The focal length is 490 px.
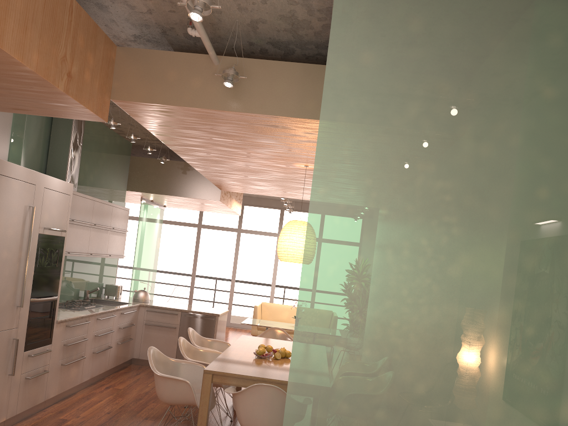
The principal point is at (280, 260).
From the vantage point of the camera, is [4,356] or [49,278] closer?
[4,356]

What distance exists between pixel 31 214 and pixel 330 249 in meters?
3.05

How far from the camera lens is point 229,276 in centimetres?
1231

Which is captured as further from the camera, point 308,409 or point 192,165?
point 192,165

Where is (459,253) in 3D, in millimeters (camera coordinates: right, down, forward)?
(878, -33, 2409)

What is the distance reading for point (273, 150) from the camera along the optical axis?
4.65 metres

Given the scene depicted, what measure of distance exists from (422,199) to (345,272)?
0.52m

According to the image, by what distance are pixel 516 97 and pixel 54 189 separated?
395 centimetres

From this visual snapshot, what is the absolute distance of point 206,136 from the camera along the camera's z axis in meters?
4.43

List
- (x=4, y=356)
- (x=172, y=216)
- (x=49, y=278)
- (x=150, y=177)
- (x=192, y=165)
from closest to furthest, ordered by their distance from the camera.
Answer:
1. (x=4, y=356)
2. (x=49, y=278)
3. (x=192, y=165)
4. (x=150, y=177)
5. (x=172, y=216)

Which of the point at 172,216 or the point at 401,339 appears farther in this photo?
the point at 172,216

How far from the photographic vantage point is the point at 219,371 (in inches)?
156

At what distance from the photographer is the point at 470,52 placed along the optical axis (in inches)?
95.3

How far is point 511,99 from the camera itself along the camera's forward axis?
7.89 feet

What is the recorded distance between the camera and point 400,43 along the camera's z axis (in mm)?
2447

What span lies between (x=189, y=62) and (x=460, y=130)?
83.2 inches

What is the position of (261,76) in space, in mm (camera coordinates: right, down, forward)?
(-137, -1340, 3561)

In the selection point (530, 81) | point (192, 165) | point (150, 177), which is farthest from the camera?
point (150, 177)

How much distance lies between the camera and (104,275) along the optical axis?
298 inches

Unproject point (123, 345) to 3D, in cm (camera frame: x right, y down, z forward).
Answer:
(-218, 118, 679)

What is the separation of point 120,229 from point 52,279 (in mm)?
2219

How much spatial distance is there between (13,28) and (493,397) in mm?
3022

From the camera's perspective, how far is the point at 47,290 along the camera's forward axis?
4.69 metres
